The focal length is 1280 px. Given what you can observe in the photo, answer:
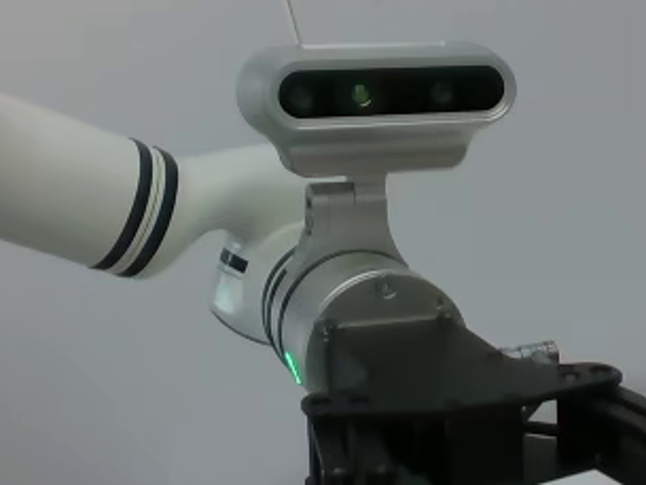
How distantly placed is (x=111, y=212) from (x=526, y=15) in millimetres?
425

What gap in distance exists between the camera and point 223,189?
60.2 cm

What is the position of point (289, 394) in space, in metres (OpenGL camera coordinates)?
(-0.024, -0.110, -0.922)

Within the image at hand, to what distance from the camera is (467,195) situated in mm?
905

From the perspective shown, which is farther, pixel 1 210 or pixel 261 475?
pixel 261 475

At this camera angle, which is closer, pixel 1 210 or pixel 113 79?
pixel 1 210

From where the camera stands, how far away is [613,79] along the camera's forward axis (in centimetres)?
90.5

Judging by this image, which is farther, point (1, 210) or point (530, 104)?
point (530, 104)

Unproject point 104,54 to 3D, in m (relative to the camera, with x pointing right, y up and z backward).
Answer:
(-0.145, 0.126, -0.872)

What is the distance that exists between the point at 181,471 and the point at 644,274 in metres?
0.363

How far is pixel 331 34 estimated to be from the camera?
34.80 inches

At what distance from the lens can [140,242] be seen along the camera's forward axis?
585 millimetres

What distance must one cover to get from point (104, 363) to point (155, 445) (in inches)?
2.72

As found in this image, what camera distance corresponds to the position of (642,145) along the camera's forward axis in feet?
2.992

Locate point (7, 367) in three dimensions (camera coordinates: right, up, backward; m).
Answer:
(-0.216, -0.086, -0.903)

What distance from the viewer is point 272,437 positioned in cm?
92.4

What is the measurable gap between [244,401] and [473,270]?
0.188 m

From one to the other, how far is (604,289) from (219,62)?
0.319 m

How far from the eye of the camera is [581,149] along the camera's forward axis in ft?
2.981

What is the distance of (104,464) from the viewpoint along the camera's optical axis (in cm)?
91.6

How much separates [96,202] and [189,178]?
0.048 m
